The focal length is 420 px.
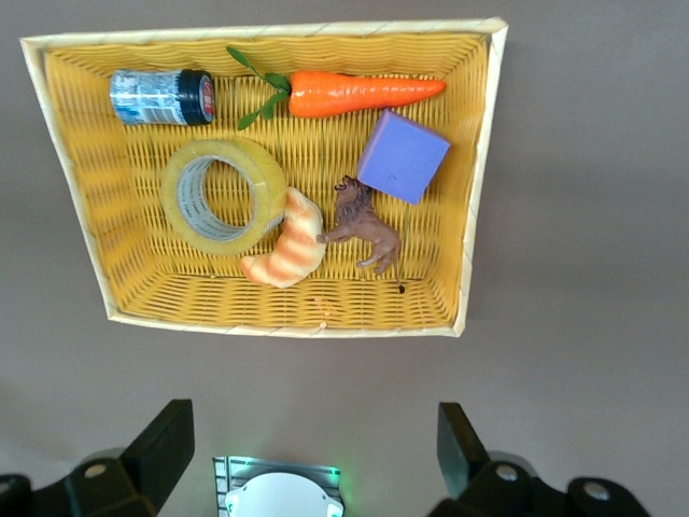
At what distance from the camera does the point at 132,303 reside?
1.534 feet

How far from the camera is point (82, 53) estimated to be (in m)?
0.347

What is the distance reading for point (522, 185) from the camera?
0.430 m

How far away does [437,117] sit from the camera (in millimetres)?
403

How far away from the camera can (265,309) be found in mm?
465

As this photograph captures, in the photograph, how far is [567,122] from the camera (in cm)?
40.2

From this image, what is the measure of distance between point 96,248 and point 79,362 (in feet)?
0.749

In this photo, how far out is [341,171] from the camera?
1.421ft

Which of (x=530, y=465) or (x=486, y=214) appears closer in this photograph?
(x=486, y=214)

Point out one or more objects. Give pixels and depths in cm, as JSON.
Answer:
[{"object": "yellow basket", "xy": [268, 29], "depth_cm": 32.3}, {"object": "tape", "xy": [222, 195], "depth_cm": 45.1}]

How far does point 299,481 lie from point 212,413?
0.174 m

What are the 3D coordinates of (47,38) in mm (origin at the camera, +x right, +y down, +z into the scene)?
(-240, -178, 332)

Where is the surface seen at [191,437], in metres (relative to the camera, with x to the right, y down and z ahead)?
(-0.057, 0.065, 0.150)

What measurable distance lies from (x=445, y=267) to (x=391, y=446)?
0.307 metres

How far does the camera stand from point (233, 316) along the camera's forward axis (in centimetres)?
46.0

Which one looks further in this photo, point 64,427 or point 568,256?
point 64,427

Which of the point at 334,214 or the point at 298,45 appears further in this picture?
the point at 334,214

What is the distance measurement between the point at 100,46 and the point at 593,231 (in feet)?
1.647
